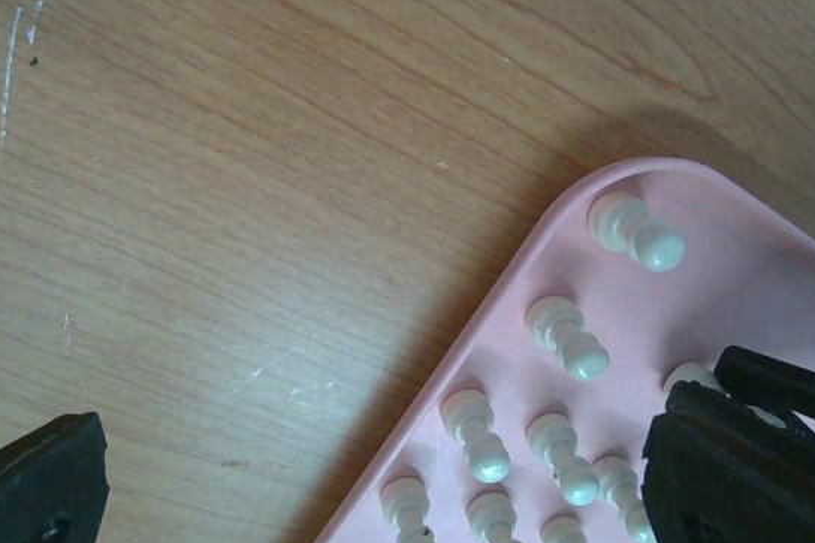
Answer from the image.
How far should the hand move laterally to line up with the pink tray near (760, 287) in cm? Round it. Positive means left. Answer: -12
